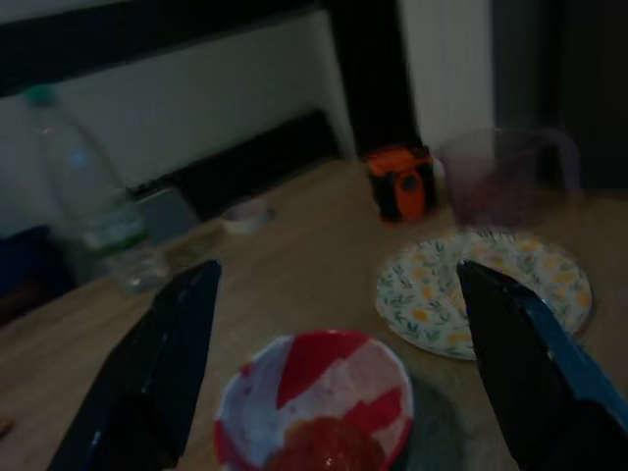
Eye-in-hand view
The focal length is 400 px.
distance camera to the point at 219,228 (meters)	0.68
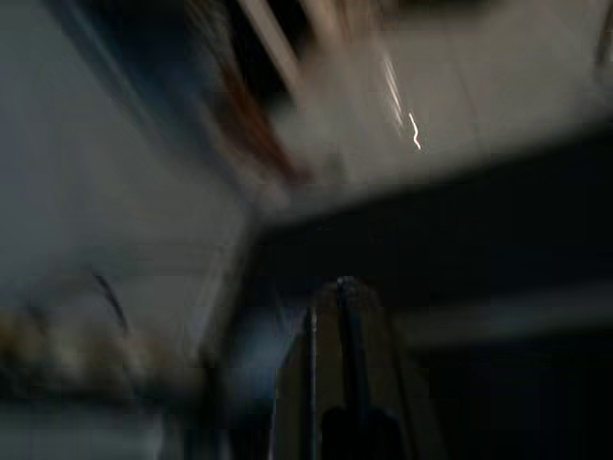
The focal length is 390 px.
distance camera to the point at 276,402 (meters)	0.07
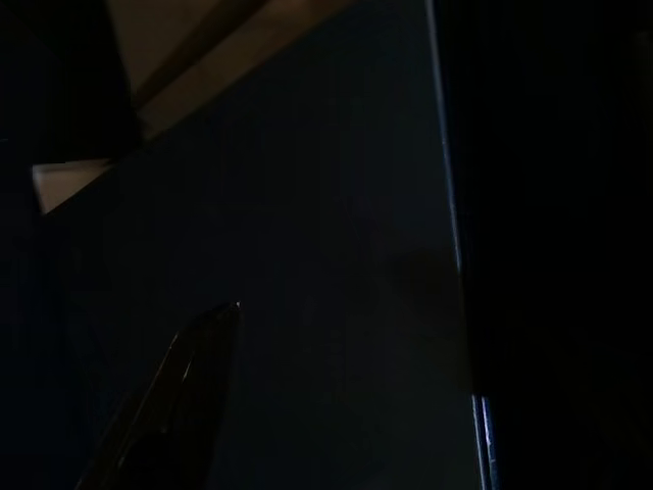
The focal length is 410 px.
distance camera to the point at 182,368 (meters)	0.08
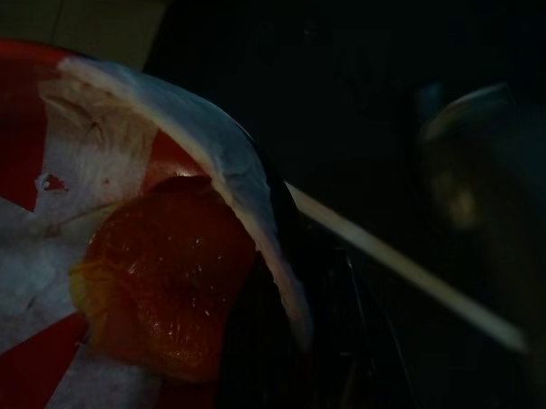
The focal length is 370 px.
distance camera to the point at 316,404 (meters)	0.07
